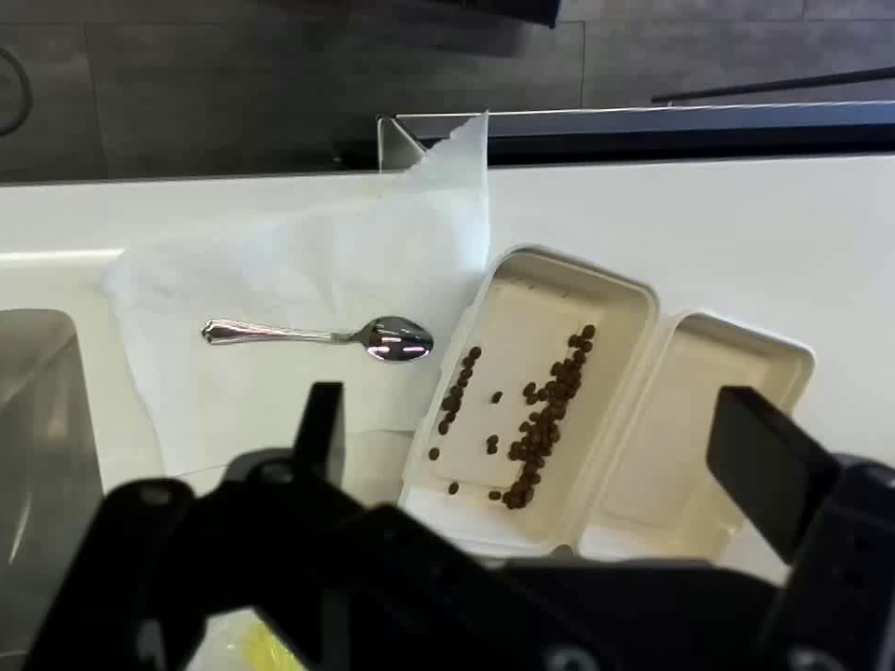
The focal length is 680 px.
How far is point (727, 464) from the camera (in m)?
0.152
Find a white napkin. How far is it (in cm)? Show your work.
Position in the image: (336, 267)
Endpoints: (138, 389), (486, 258)
Span in the image = √((486 − 138)² + (389 − 258)²) = 372 px
Actual span ≈ 27.9 cm
Depth = focal length × actual span ÷ span in the image = 680 × 27.9 ÷ 372 = 51.0 cm
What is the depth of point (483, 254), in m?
0.517
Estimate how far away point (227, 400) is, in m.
0.522
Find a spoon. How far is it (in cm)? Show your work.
Position in the image: (397, 341)
Endpoints: (205, 338), (433, 338)
Span in the image = 433 − 205 = 228 px
Actual span ≈ 17.0 cm
Depth = focal length × actual span ÷ span in the image = 680 × 17.0 ÷ 228 = 50.7 cm
